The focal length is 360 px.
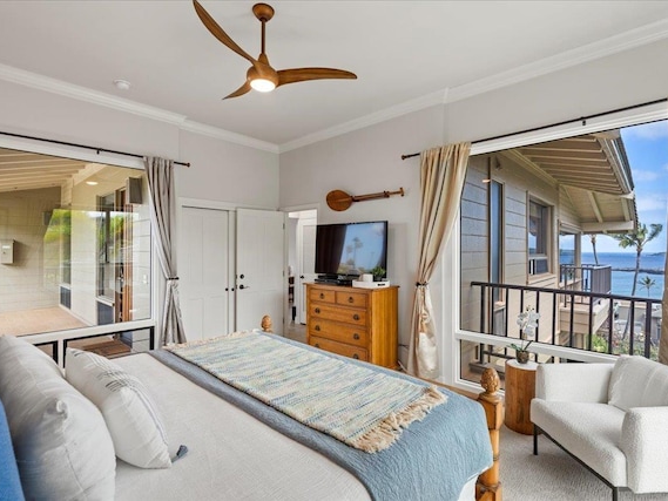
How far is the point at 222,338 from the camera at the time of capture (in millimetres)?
2653

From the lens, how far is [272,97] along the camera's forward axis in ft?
12.4

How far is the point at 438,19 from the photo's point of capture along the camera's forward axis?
8.22 ft

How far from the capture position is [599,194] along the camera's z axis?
10.6 feet

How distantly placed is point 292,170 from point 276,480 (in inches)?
182

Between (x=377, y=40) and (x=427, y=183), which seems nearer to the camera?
(x=377, y=40)

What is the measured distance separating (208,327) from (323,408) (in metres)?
3.54

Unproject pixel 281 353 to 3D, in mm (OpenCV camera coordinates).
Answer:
(-332, 652, 2296)

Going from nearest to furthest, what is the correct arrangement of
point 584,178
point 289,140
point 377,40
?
point 377,40
point 584,178
point 289,140

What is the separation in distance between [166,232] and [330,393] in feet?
10.5

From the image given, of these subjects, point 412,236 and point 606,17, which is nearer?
point 606,17

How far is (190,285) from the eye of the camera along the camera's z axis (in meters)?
4.56

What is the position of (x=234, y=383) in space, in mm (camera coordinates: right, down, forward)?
(-501, 667, 1832)

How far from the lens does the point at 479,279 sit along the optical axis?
388 cm

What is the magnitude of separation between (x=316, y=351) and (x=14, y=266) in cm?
307

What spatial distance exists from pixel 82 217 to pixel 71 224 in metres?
0.13

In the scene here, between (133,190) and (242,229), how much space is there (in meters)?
1.37

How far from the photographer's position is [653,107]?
2.54 meters

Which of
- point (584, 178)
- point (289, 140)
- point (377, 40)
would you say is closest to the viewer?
point (377, 40)

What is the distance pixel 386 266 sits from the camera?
404 cm

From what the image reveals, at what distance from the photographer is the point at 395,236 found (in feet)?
13.3

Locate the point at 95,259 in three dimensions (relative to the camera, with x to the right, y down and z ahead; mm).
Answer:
(-2525, 100, 3877)

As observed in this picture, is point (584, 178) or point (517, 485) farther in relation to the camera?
point (584, 178)
